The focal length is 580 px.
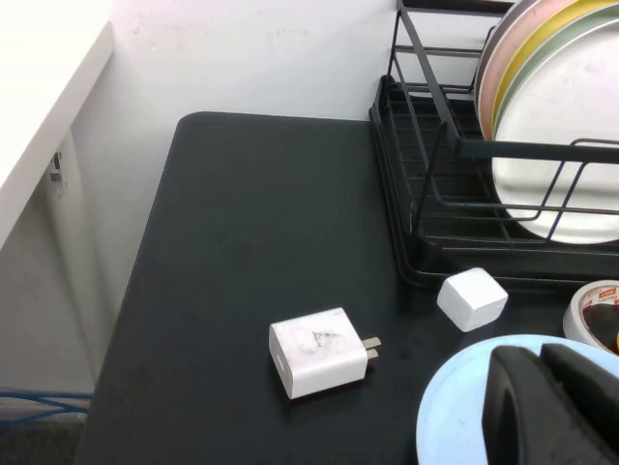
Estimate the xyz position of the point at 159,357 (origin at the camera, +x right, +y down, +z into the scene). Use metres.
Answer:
(-0.099, 0.079, 0.395)

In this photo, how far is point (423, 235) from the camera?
18.78 inches

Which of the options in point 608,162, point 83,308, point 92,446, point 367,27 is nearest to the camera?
point 92,446

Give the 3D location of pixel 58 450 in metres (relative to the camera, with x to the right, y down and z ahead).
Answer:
(-0.498, 0.424, 1.186)

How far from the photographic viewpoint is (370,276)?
480mm

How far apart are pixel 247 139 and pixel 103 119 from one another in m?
0.221

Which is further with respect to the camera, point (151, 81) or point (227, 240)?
point (151, 81)

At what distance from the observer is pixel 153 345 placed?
15.85 inches

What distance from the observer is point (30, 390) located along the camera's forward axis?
3.561ft

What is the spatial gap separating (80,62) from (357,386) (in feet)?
1.387

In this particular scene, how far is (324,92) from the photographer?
2.394 ft

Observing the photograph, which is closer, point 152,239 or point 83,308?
point 152,239

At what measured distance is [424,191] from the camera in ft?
1.550

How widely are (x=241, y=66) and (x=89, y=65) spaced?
0.583 feet

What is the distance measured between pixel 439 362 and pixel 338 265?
11.9cm

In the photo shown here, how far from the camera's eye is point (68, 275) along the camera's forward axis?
2.773ft

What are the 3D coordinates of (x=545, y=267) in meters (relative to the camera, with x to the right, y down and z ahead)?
(0.196, 0.022, 0.480)

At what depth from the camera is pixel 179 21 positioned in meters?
0.670

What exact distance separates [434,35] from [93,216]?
1.727 ft

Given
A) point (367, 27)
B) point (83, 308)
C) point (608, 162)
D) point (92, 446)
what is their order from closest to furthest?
point (92, 446), point (608, 162), point (367, 27), point (83, 308)

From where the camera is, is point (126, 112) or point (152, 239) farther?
point (126, 112)

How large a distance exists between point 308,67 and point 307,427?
0.474m

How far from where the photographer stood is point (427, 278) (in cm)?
46.9
